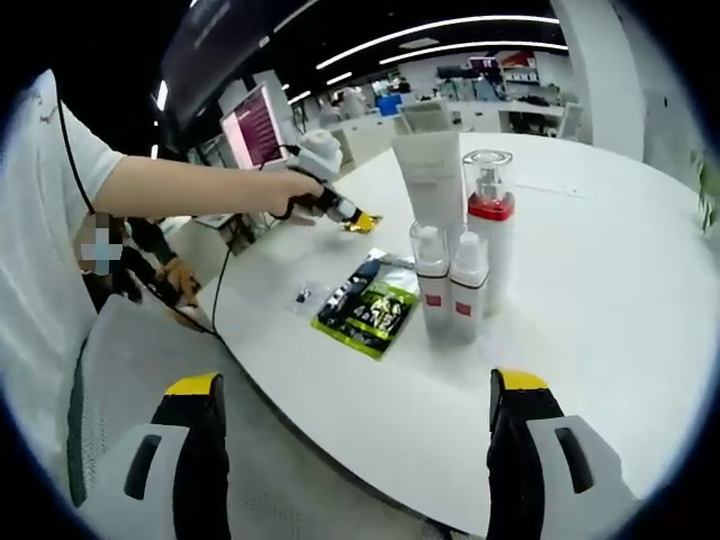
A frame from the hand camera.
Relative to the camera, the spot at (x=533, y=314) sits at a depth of twenty-one centimetres.
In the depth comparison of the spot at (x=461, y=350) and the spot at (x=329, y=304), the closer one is the spot at (x=461, y=350).
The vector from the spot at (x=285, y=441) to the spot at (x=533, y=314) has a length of thirty-one centimetres.
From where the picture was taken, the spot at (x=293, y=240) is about fifty-three centimetres away.
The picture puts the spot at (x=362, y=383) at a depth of twenty-three centimetres.
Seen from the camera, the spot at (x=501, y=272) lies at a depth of twenty centimetres.
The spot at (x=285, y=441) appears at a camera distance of twenty-one centimetres.
